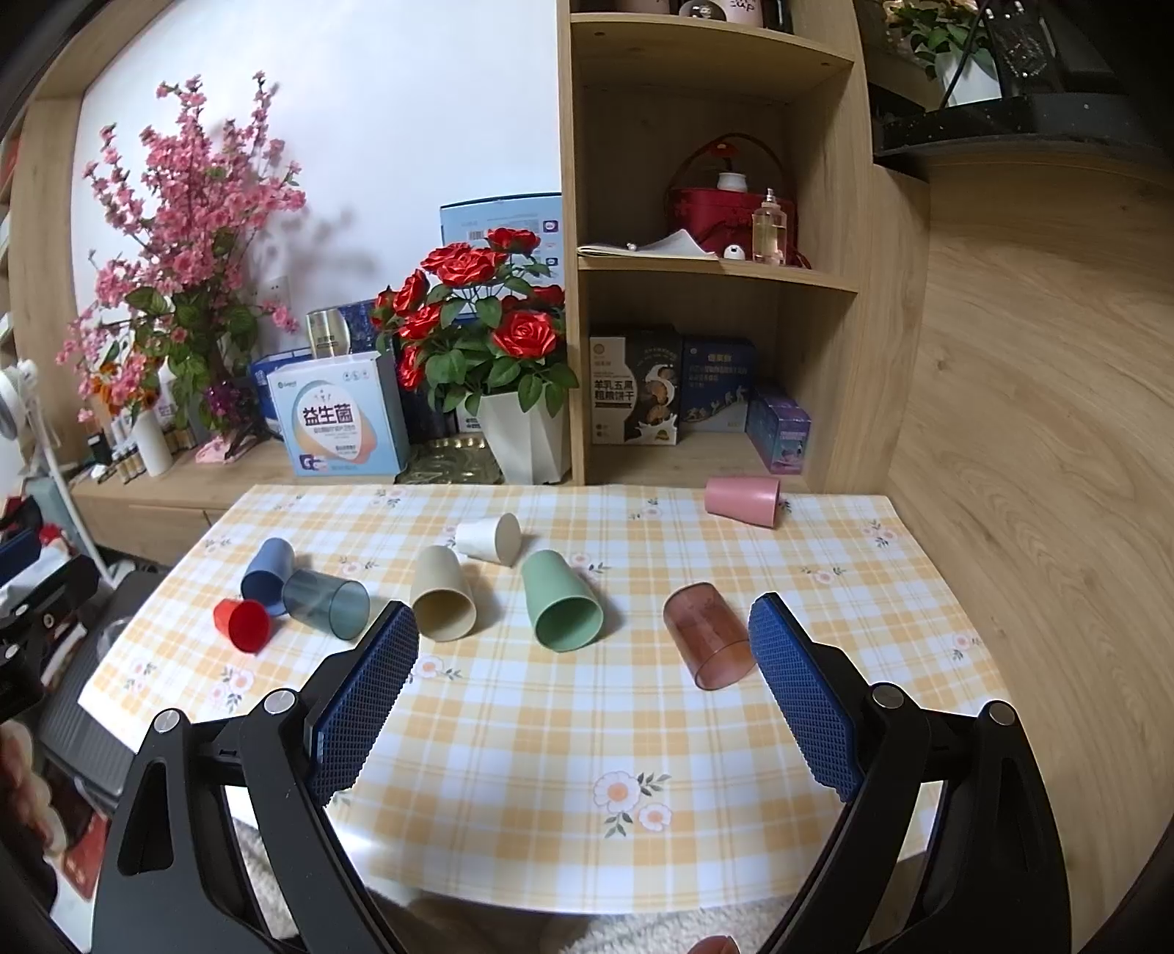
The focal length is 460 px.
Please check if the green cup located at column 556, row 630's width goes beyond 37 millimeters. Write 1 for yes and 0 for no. 1
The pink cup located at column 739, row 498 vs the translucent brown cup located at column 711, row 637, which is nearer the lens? translucent brown cup
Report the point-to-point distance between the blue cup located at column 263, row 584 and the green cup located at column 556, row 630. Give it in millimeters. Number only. 385
